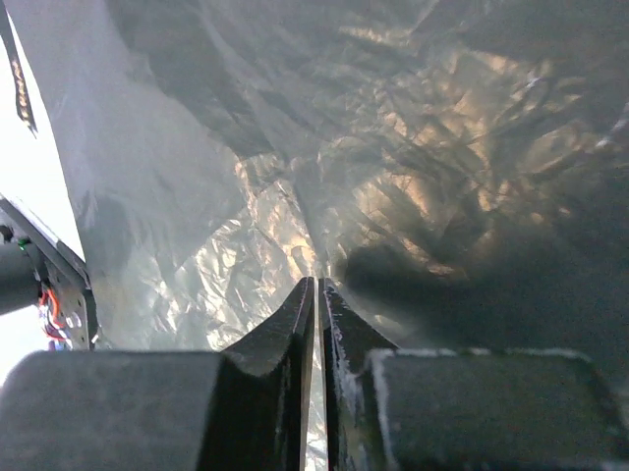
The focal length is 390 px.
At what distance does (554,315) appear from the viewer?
10.9cm

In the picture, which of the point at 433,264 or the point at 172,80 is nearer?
the point at 433,264

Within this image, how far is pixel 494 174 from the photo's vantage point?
10.9cm

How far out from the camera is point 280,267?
172mm

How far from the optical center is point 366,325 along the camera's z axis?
0.097m

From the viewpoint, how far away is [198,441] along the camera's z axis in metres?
0.033

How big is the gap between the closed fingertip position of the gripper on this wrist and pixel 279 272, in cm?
2.9

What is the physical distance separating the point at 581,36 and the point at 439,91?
35mm

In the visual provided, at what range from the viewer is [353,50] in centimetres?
12.5

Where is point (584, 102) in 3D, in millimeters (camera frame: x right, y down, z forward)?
(65, -33, 93)

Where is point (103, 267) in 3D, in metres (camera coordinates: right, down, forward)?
(-0.164, 0.021, 0.291)

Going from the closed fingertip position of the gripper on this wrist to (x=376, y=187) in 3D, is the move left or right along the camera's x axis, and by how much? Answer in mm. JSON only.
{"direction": "right", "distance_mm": 22}

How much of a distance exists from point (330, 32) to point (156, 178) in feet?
0.428

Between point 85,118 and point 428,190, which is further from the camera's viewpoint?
point 85,118

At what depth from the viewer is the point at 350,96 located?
0.131 meters

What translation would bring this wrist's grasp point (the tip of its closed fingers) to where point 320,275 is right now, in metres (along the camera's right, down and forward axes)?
(0.003, -0.005, 0.010)

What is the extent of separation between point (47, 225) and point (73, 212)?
79 mm

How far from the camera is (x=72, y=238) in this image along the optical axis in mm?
317

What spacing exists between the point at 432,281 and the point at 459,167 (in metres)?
0.039

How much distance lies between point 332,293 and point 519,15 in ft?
0.302

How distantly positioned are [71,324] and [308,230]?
1.041 ft

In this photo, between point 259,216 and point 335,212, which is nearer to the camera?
point 335,212

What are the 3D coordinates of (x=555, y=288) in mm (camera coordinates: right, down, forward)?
(67, 14, 107)

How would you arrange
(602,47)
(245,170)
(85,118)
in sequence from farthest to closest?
(85,118) > (245,170) > (602,47)

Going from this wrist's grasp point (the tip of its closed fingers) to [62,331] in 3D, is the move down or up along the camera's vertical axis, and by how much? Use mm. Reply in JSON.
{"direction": "down", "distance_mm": 73}

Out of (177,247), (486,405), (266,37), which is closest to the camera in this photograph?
(486,405)

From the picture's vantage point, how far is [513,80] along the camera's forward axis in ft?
0.330
